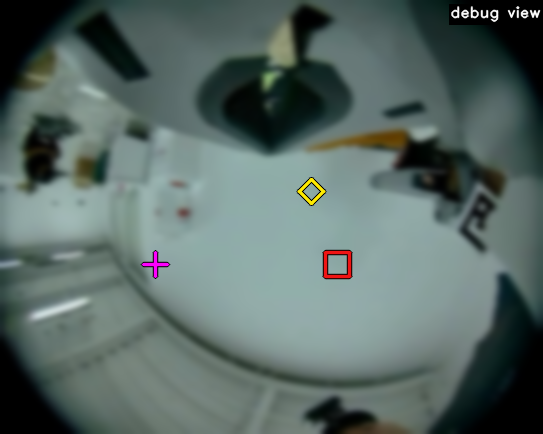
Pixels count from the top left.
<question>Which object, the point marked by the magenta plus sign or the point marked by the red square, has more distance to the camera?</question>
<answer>The point marked by the magenta plus sign</answer>
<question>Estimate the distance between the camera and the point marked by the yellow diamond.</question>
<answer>68.1 centimetres</answer>
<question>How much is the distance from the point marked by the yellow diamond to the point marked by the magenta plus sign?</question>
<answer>197.0 centimetres</answer>
